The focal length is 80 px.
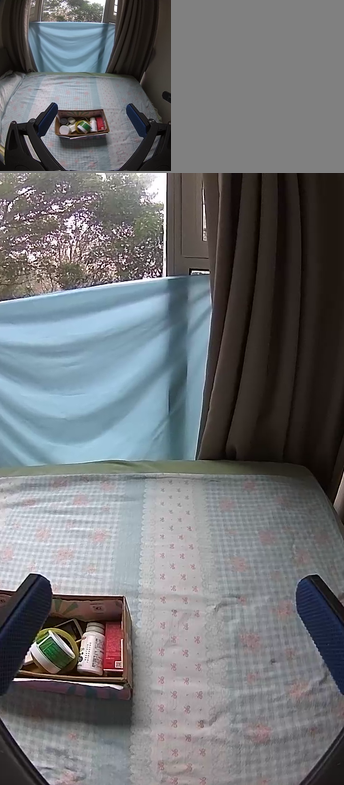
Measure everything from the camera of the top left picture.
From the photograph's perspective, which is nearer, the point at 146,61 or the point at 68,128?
the point at 68,128

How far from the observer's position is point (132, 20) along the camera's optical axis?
1.677 ft

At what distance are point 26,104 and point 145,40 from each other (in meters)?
1.455

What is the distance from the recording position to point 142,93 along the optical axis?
77.7 cm

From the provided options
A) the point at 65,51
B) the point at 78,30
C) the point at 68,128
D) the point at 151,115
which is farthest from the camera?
the point at 65,51

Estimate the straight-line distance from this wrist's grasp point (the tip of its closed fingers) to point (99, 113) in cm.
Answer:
47.5

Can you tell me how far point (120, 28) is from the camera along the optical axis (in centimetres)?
60.7

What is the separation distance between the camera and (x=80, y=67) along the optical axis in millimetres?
1093

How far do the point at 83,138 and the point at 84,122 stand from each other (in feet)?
0.387

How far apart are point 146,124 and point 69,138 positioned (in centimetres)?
45.3

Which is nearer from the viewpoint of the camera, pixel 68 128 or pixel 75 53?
pixel 68 128

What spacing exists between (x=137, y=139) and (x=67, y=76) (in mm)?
960

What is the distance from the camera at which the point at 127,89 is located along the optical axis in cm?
82.8

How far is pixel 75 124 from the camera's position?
0.489 metres

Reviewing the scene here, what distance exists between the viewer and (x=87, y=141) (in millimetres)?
442

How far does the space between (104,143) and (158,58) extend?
995mm

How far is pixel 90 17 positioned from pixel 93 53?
0.476m

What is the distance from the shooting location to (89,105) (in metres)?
0.667

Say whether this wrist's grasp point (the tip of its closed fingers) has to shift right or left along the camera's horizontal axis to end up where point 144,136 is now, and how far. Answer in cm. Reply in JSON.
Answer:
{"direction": "right", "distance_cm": 4.9}

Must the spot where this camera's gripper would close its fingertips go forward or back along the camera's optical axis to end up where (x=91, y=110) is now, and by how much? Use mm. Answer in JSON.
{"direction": "forward", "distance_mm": 401}

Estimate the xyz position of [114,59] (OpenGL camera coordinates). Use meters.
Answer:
(0.346, 0.317, -0.886)

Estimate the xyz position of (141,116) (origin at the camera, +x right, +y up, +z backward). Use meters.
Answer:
(0.064, -0.037, -0.072)

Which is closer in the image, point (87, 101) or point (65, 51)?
point (87, 101)

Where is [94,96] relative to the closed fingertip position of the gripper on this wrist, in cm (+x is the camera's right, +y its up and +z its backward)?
(7.3, -7.2, -61.7)

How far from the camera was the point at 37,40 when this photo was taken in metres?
0.759

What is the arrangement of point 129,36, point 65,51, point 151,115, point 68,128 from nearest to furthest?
1. point 68,128
2. point 151,115
3. point 129,36
4. point 65,51

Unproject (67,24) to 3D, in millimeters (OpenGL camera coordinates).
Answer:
(-227, 694, -717)
